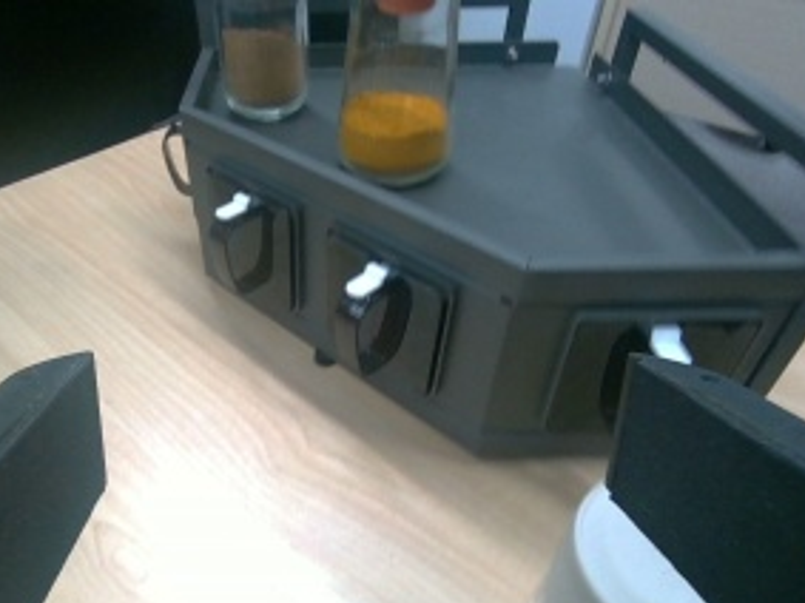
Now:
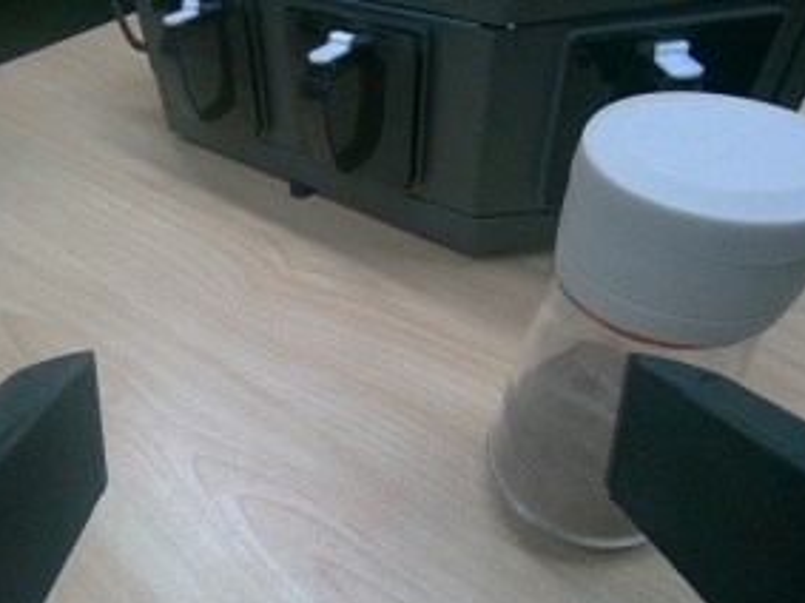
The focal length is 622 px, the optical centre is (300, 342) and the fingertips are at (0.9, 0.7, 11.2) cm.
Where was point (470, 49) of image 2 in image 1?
[490, 312]
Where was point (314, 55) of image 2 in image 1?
[351, 286]
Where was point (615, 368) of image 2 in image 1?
out of view
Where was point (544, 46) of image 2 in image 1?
[555, 321]
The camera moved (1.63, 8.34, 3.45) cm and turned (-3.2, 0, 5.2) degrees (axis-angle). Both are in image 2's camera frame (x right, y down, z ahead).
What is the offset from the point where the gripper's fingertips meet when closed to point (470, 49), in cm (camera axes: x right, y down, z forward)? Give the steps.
Same point in image 1: (490, 312)
Lens distortion: small
Without the rotation = (490, 312) rotated by (3.2, 0, -5.2) degrees = (486, 260)
Parallax in y = 260 - 49 = 211 px
Pixels from centre = 260 - 342 = -82 px
Depth = (focal length × move down - pixels from centre × move ahead) / parallax = (622 × 8.34 - (-82) × 3.45) / 211 = (5187.48 - (-282.9)) / 211 = 5470.38 / 211 = 25.9 cm
Right of the camera = (x - centre x) × depth / focal length = (470 - 300) × 25.9 / 622 = 7.1 cm
Down from the camera = (y - centre y) × depth / focal length = (49 - 342) × 25.9 / 622 = -12.2 cm
From the fingertips = (right, down, depth) - fingertips = (7.1, -12.2, 25.9) - (0.9, 0.7, 11.2) = (6.2, -12.9, 14.7) cm
Between the fingers? no
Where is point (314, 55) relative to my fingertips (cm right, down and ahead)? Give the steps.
Same point in image 1: (351, 286)
Lens distortion: small
Without the rotation = (351, 286) rotated by (3.2, 0, -5.2) degrees = (344, 246)
Parallax in y = 246 - 55 = 191 px
Pixels from centre = 246 - 342 = -96 px
Depth = (focal length × move down - pixels from centre × move ahead) / parallax = (622 × 8.34 - (-96) × 3.45) / 191 = (5187.48 - (-331.2)) / 191 = 5518.68 / 191 = 28.9 cm
Right of the camera = (x - centre x) × depth / focal length = (314 - 300) × 28.9 / 622 = 0.7 cm
Down from the camera = (y - centre y) × depth / focal length = (55 - 342) × 28.9 / 622 = -13.3 cm
From the fingertips = (right, down, depth) - fingertips = (0.7, -13.3, 28.9) - (0.9, 0.7, 11.2) = (-0.2, -14.0, 17.7) cm
Between the fingers? no
